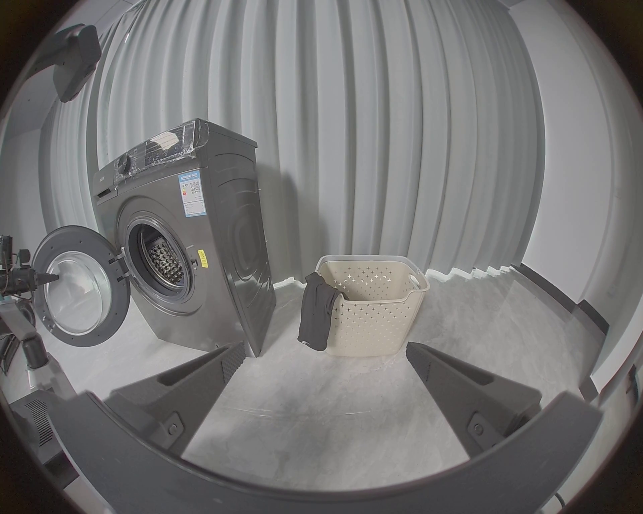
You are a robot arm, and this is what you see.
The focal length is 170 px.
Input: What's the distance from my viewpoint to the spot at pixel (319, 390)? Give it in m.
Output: 0.537 m
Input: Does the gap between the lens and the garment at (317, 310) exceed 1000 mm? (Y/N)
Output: N
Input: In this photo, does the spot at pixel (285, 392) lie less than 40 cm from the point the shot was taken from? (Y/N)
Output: N
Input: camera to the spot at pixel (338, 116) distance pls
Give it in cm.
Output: 72.2 cm
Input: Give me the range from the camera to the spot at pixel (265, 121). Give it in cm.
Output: 74.0 cm
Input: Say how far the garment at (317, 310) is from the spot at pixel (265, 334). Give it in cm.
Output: 41.2 cm
